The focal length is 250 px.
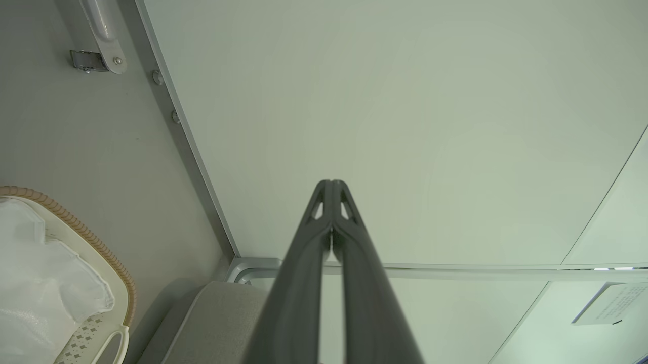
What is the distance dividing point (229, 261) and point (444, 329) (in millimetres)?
956

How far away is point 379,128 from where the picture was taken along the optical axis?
59.5cm

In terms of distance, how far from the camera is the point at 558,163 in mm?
576

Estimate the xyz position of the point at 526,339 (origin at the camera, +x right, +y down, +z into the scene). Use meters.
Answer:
(0.902, 0.740, 1.049)

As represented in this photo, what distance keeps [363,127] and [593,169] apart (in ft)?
1.86

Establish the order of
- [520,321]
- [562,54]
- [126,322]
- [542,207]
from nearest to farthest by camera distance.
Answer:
[126,322], [562,54], [542,207], [520,321]

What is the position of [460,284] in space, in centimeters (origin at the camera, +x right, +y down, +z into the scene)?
(49.7, 40.3, 88.5)

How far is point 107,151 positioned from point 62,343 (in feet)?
1.14

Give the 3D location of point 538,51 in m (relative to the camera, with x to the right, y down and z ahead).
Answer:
(0.417, -0.239, 0.461)

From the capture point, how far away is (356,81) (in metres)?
0.54

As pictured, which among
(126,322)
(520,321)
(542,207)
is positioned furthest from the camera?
(520,321)

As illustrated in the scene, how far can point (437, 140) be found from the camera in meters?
0.59

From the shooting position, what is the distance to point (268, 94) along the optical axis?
1.894ft

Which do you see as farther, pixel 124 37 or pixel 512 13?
pixel 124 37

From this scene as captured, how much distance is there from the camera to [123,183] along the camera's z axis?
53.6 centimetres

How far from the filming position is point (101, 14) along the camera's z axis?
1.294 ft

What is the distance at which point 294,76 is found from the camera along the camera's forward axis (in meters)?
0.55

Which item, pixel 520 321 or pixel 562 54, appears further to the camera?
pixel 520 321

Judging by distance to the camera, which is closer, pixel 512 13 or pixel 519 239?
pixel 512 13

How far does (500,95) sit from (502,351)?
4.240ft

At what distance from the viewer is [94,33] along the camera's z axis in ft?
1.33

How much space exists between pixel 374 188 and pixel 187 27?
23.02 inches

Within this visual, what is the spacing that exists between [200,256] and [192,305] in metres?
0.19
